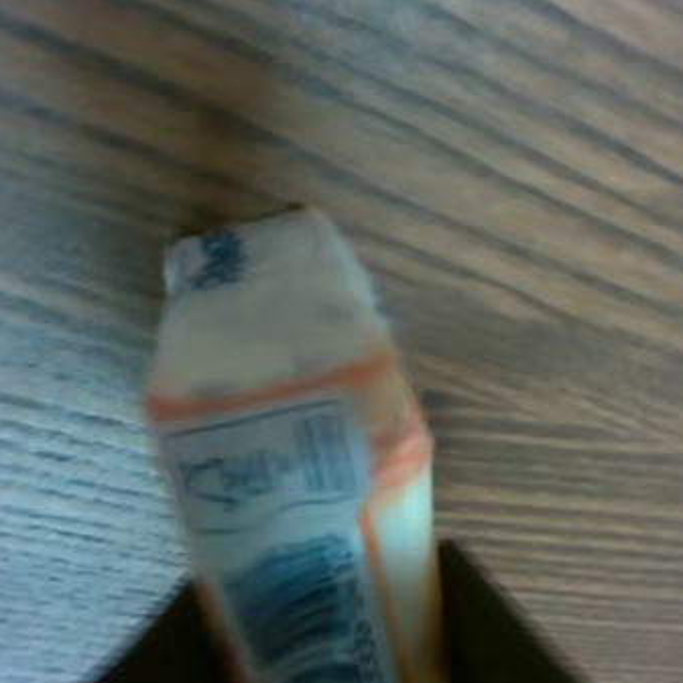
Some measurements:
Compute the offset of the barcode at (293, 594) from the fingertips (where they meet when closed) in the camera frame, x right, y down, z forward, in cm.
(-0.5, -1.0, -3.2)
